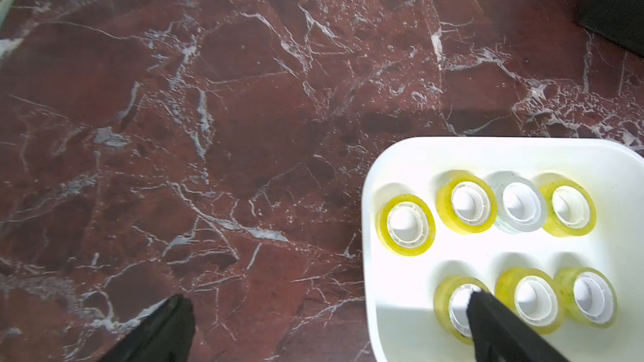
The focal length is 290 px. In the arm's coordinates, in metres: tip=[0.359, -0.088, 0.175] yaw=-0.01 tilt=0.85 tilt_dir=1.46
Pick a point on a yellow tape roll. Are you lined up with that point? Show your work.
Yellow tape roll: pixel (538, 308)
Where the gripper would land if lowered vertically: (306, 280)
Gap right in the picture ≈ 0.191 m
Gap up in the picture ≈ -0.020 m
Picture right, in the arm's axes = (cos(yaw), sin(yaw)) = (cos(-0.01), sin(-0.01)) = (1.000, -0.010)
Picture up, in the arm's axes = (-sin(yaw), cos(yaw)) = (0.010, 1.000)
Move = gap right * picture right + gap up * picture up = 0.191 * (1.000, -0.010) + (-0.020) * (0.010, 1.000) = (0.191, -0.022) m
New position = tip + move = (0.359, -0.088) + (0.191, -0.022) = (0.550, -0.110) m
Length of the move = sqrt(0.191^2 + (-0.022)^2) = 0.192 m
Lined up (within 0.02 m)? 0.192 >= 0.02, so no
